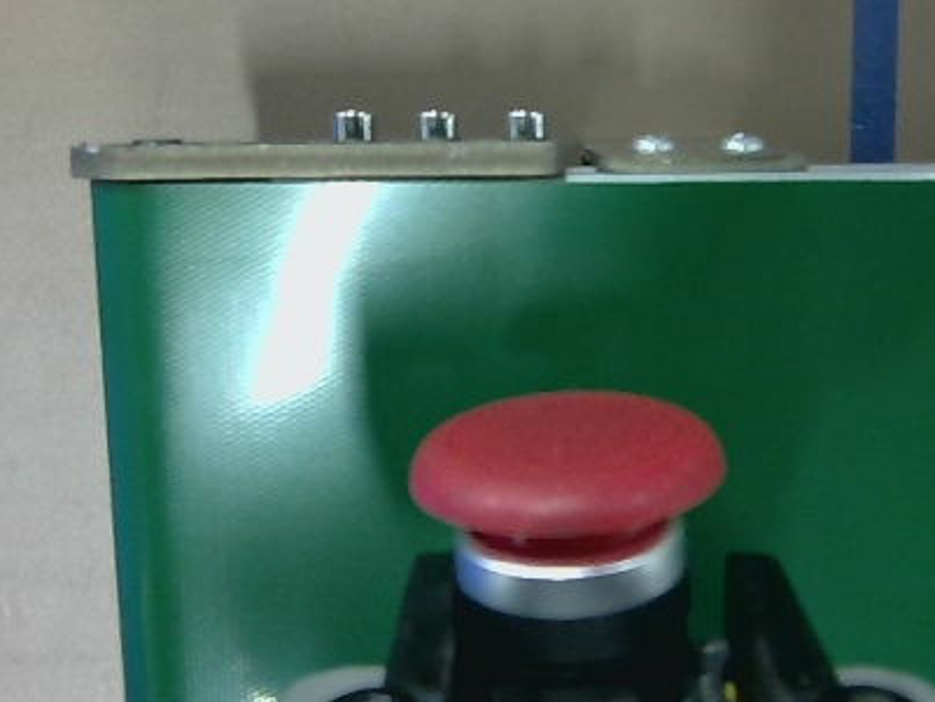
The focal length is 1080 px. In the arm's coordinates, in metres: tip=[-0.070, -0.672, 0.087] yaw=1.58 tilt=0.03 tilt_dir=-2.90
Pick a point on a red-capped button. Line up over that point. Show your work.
Red-capped button: at (558, 467)
Spot straight below the gripper: (610, 616)
Gap right in the picture ~ -0.007 m
Gap up in the picture ~ 0.026 m
Picture right, in the arm's axes = (cos(yaw), sin(yaw)) = (cos(1.58), sin(1.58)) = (-0.009, 1.000)
Picture up, in the arm's axes = (-sin(yaw), cos(yaw)) = (-1.000, -0.009)
Move = gap right * picture right + gap up * picture up = -0.007 * (-0.009, 1.000) + 0.026 * (-1.000, -0.009) = (-0.026, -0.007) m
Target = tip + move = (-0.070, -0.672) + (-0.026, -0.007) = (-0.096, -0.679) m
Length of the move = sqrt((-0.026)**2 + (-0.007)**2) = 0.027 m
Lined up to begin with (within 0.02 m)? 0.027 >= 0.02, so no
